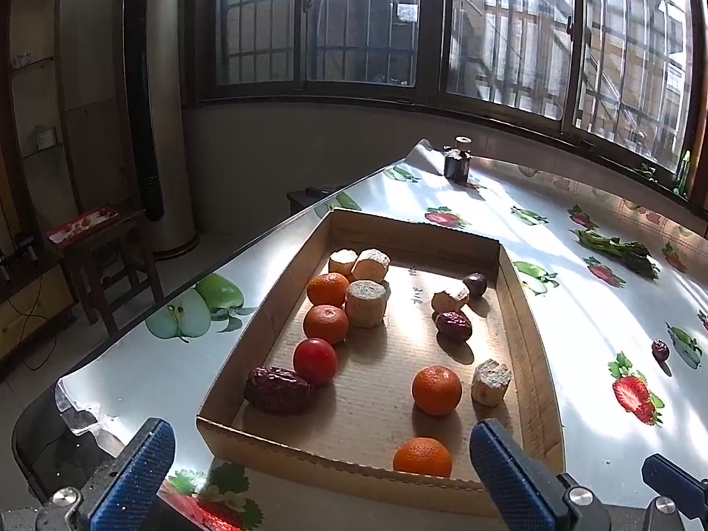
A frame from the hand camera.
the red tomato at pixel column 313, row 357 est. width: 2.9 centimetres
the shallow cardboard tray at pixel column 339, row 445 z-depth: 20.2 centimetres
